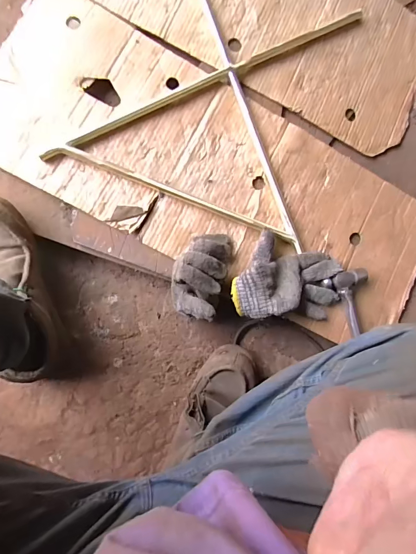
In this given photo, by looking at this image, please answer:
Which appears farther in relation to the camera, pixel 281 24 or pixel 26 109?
pixel 281 24

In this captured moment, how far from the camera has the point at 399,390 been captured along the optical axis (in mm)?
344

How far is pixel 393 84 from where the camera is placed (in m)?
0.641

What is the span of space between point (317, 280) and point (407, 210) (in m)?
0.222

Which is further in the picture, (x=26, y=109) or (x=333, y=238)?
(x=333, y=238)

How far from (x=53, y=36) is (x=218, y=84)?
273 mm

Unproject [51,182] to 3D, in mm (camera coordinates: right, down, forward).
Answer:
(-246, -148, 548)

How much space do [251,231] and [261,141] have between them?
0.161 metres

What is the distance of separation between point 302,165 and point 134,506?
56.2 cm

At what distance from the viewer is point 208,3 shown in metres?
0.583

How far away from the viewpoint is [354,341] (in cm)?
42.0

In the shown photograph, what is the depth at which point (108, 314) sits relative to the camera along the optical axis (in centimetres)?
60.1

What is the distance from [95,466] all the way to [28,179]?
482mm

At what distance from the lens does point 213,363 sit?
1.905ft

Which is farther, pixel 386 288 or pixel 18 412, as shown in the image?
pixel 386 288

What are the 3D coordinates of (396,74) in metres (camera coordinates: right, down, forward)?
(0.348, -0.374, 0.641)

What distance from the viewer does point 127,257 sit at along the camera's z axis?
56.9cm

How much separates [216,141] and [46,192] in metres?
0.295

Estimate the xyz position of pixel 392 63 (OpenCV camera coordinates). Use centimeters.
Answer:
(33.7, -39.2, 63.7)

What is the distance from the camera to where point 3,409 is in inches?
22.26

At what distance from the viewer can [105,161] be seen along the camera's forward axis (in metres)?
0.550
